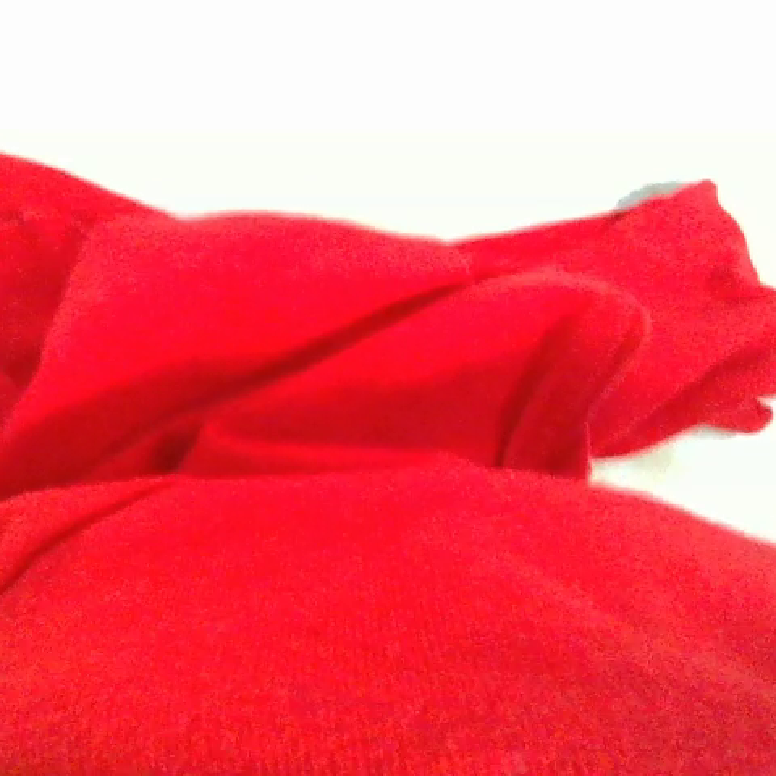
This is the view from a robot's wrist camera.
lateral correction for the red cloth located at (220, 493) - left
